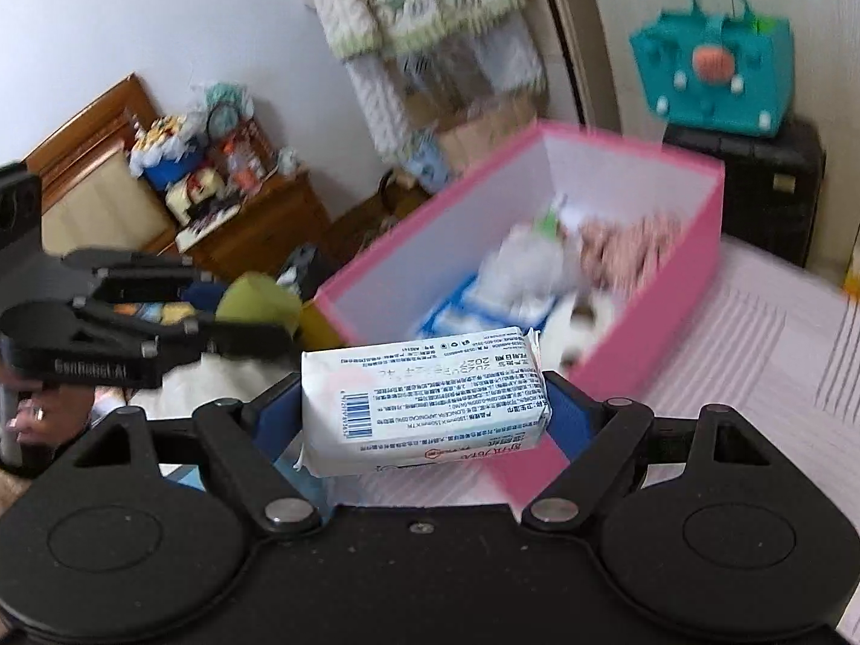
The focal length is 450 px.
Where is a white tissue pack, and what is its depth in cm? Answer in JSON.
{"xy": [467, 395], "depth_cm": 12.9}
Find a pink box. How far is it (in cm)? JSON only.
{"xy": [380, 299], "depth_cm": 38.9}
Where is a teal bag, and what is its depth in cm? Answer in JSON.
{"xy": [708, 70], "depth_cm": 62.2}
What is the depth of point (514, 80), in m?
1.29
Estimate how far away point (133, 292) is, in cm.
21.7
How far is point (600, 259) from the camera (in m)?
0.33
